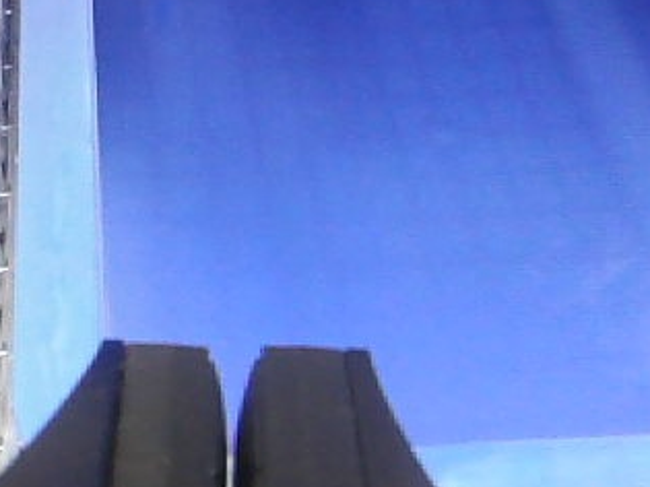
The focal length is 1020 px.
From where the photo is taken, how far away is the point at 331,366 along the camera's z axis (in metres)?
0.112

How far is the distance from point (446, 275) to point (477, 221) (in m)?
0.029

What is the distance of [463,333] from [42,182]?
0.214 metres

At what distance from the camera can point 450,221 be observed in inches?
15.66

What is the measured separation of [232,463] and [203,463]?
17 millimetres

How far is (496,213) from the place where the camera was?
1.326 feet

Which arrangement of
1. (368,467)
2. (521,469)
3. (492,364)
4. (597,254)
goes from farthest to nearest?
(597,254) > (492,364) > (521,469) > (368,467)

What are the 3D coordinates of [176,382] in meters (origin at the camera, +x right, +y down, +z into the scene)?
(-0.015, 0.015, 0.106)

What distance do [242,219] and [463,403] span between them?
0.103m

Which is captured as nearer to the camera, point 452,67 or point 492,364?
point 492,364

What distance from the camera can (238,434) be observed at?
111mm

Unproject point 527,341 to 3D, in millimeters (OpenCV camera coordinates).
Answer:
(70, 34, 373)

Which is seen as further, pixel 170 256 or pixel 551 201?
pixel 551 201

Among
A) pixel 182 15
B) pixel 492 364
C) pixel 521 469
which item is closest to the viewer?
pixel 521 469

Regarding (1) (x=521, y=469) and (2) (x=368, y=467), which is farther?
(1) (x=521, y=469)

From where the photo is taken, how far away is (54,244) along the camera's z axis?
18.0cm

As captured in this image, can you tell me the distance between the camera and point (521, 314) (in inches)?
14.92

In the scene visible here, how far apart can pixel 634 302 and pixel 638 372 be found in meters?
0.029

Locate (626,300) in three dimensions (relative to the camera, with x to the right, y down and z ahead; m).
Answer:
(0.108, 0.020, 0.390)

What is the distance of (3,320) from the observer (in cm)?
36.2

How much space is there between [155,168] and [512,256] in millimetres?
139

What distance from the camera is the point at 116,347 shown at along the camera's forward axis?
0.369 feet

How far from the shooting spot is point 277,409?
102mm
